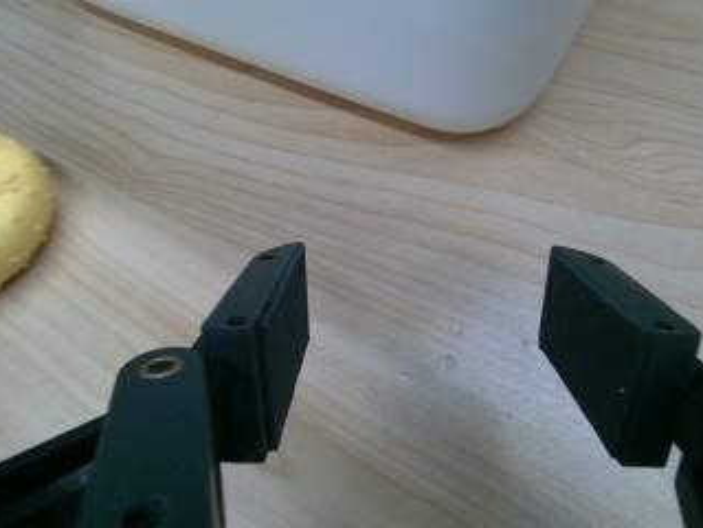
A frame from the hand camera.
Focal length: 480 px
> I'd like the distance from the camera to point (269, 405). Measure in centimeters. Tell me briefly.
Roughly 8 cm from the viewpoint.
> So how much further back is point (425, 133) than point (77, 412), then? Measure in centimeters. Tell me briefly.
By about 4 cm.
> Along the viewing direction, how far away is point (365, 34)? Measure in centimeters. Tell me briefly.
14 cm, roughly.
> Which is at a greater distance from the camera, point (91, 122) or point (302, 42)? Tell me briefly.
I'd go with point (91, 122).
> How far is point (113, 260) from me, looking through this camera? Measure in centimeters. Tell me briefly.
17 cm or so.
> What distance is there between point (302, 42) and point (113, 260)? Measure in centimeters. Tell me briefly.
The distance is about 10 cm.
